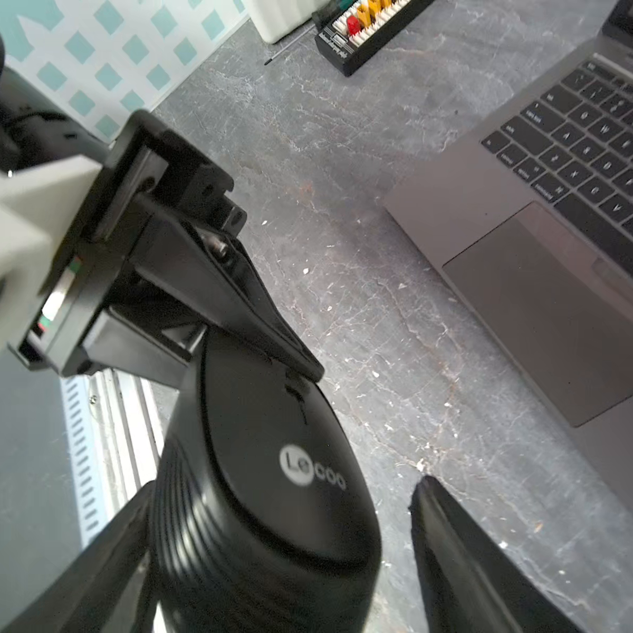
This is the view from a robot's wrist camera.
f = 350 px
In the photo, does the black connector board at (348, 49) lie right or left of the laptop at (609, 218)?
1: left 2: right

1

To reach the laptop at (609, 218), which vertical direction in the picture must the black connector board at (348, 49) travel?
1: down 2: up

1

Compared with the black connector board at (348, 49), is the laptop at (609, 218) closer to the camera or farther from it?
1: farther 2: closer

2

